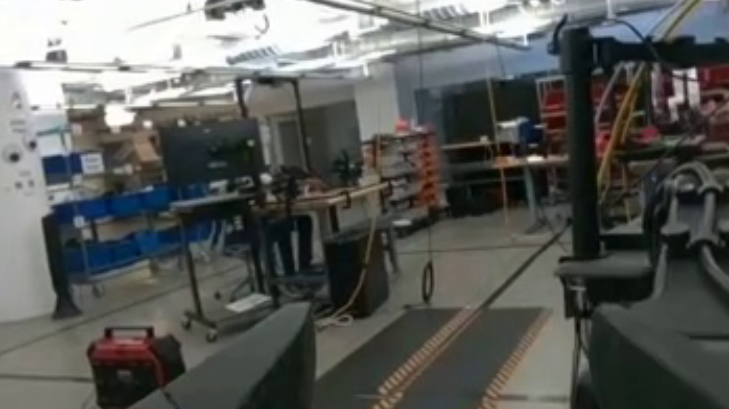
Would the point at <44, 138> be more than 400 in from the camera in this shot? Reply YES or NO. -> NO.
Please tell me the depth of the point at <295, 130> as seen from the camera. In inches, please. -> 246.5 in.
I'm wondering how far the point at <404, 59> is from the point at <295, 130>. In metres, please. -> 1.210 m.
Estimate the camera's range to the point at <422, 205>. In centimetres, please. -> 635.8 cm.
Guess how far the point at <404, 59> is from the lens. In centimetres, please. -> 633.2 cm.
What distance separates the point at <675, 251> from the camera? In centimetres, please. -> 31.4 cm.
